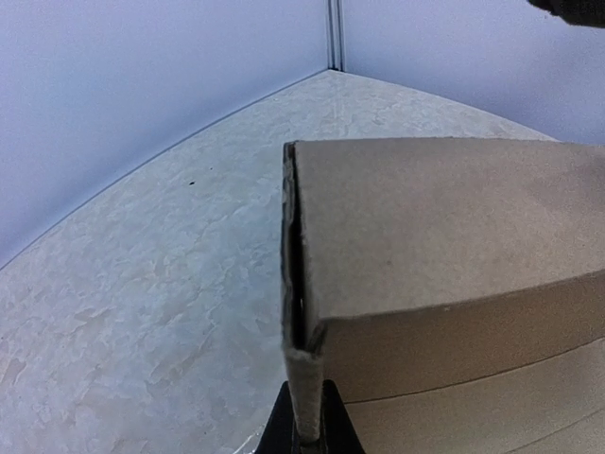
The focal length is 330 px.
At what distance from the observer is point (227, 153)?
0.47 m

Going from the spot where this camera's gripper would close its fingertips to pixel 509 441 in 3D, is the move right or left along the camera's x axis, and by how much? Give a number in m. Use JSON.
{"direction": "right", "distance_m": 0.131}

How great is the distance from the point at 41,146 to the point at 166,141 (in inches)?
8.71

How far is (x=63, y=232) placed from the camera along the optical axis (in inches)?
15.15

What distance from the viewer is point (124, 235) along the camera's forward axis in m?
0.37

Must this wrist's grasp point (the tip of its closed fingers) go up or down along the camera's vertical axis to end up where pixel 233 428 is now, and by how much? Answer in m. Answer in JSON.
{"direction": "down", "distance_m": 0.095}

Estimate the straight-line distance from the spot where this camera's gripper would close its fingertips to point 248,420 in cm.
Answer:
15.4

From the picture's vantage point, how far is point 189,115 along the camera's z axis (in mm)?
548

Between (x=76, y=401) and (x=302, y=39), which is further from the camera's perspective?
(x=302, y=39)

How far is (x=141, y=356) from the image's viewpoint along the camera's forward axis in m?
0.25

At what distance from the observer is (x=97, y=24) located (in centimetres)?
35.0

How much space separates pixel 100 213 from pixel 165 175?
4.32 inches

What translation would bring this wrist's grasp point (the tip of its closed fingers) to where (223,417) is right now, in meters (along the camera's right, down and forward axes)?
(-0.060, 0.089, 0.120)

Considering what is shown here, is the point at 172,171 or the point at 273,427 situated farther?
the point at 172,171

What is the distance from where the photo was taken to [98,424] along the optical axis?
20.6cm

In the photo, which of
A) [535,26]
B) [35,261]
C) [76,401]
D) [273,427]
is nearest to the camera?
[273,427]

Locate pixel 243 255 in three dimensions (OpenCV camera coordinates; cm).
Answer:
(-6.0, 2.8, 32.8)

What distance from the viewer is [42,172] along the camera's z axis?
38.4cm

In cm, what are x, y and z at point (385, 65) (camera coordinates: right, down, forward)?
(18.8, -37.3, 69.4)

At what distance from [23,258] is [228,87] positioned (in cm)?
46.0

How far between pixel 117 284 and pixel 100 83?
0.998 feet

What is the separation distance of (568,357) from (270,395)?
23.3 centimetres

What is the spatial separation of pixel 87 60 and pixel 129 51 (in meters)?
0.07

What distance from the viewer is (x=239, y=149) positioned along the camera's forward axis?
1.571 feet

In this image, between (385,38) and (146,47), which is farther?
(385,38)

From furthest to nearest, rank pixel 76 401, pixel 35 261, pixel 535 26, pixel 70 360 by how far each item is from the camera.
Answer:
1. pixel 535 26
2. pixel 35 261
3. pixel 70 360
4. pixel 76 401

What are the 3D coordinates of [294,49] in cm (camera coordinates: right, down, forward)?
(-2.0, -38.6, 65.6)
